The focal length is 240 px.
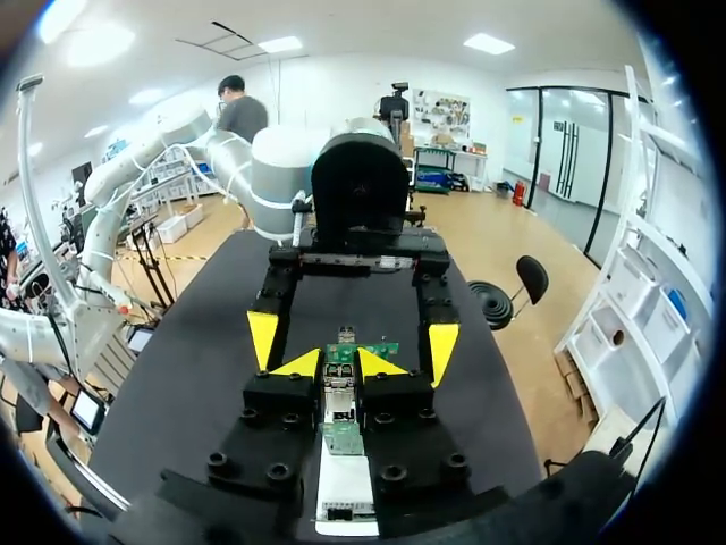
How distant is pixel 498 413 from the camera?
0.244 m

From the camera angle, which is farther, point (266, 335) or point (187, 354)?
point (187, 354)

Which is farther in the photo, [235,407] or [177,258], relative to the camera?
[177,258]

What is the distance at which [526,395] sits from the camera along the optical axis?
0.854 m

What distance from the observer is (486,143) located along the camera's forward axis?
3.454 meters

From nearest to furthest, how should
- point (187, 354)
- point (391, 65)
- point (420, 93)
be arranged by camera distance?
point (187, 354) → point (391, 65) → point (420, 93)

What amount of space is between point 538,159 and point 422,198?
230.2 cm

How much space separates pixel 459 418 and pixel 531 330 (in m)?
1.457

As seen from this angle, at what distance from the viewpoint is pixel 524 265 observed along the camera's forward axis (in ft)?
3.010

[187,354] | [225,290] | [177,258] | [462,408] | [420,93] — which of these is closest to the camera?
[462,408]

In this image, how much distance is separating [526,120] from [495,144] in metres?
0.860

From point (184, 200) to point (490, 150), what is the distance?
238.42 inches

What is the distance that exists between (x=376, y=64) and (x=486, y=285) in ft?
12.303

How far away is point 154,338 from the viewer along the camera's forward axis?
35.7 cm

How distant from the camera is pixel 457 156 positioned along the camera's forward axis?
3597mm

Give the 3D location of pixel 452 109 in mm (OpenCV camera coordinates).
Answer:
(1778, -2656, 3181)

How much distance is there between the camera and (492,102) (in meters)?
3.009

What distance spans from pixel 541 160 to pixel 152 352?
489.4 centimetres

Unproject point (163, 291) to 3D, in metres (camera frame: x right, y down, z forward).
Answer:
(-1.579, 0.226, 1.604)

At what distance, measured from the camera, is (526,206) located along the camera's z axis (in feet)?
10.462

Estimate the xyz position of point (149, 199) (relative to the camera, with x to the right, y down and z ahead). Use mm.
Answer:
(-4437, -1466, 3826)

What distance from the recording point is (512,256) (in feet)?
6.457
